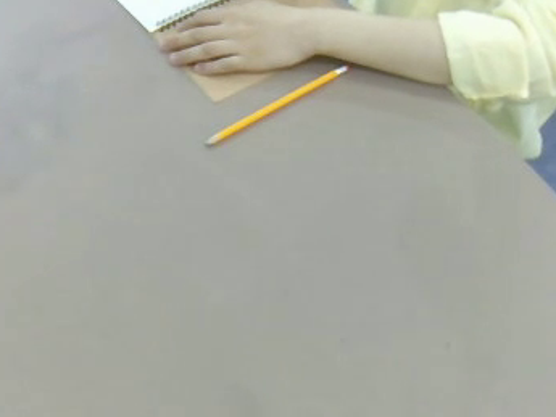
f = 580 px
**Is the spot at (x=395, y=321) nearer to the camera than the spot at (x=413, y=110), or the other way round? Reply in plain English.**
The nearer one is the spot at (x=395, y=321).

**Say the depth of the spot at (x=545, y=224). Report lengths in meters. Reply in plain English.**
0.538 meters or so.

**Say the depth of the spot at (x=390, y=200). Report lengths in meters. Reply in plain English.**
The camera is 0.545 meters from the spot at (x=390, y=200).

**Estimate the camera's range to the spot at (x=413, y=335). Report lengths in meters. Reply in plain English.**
Depth: 0.476 meters.

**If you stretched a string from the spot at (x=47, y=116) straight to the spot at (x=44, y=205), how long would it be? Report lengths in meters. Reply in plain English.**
I get 0.116 meters.

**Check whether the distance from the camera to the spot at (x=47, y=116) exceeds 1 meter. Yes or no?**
no

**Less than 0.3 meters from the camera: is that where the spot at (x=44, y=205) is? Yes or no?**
no

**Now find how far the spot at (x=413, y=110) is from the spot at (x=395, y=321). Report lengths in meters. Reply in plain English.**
0.239 meters

